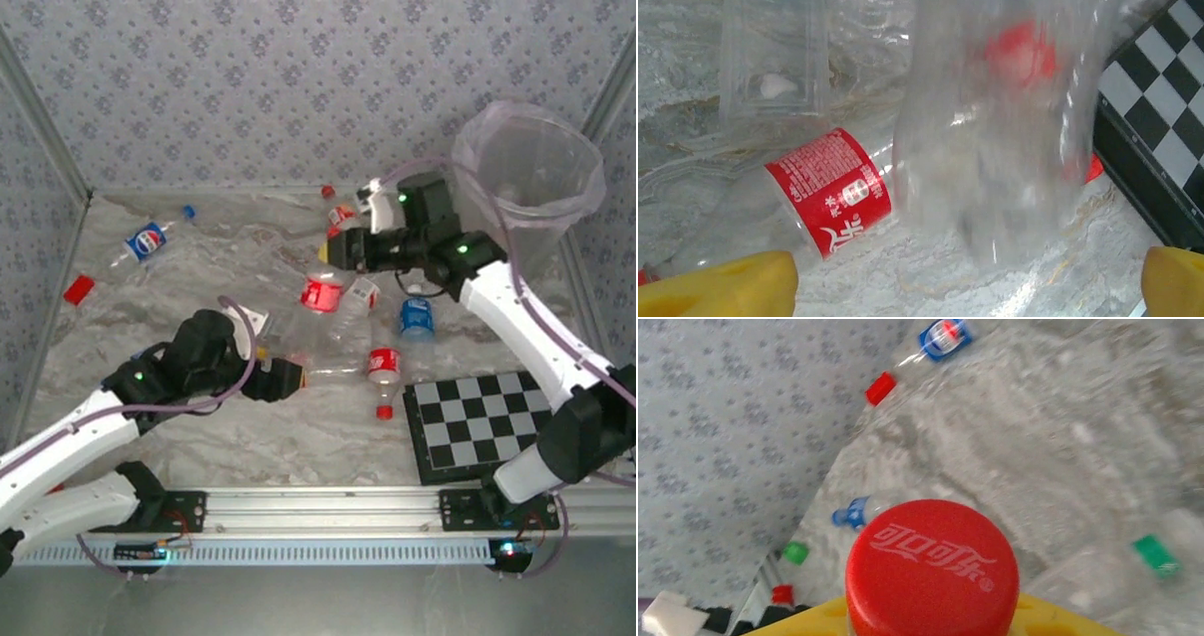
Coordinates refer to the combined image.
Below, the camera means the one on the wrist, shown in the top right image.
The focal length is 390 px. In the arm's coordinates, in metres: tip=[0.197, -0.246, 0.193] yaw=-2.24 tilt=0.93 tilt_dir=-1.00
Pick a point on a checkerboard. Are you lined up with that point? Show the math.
Checkerboard: pixel (1196, 114)
Going straight down, the gripper lands at: (853, 287)
Gap right in the picture ≈ 0.297 m
Gap up in the picture ≈ 0.155 m
Picture right, in the arm's axes = (cos(yaw), sin(yaw)) = (cos(-2.24), sin(-2.24)) = (-0.620, -0.784)
Picture up, in the arm's axes = (-sin(yaw), cos(yaw)) = (0.784, -0.620)
Move = gap right × picture right + gap up × picture up = 0.297 × (-0.620, -0.784) + 0.155 × (0.784, -0.620) = (-0.063, -0.329) m
Goal = tip + move = (0.197, -0.246) + (-0.063, -0.329) = (0.134, -0.575) m
Distance to move = √((-0.063)² + (-0.329)²) = 0.335 m
Lined up (within 0.02 m)? 0.335 ≥ 0.02, so no
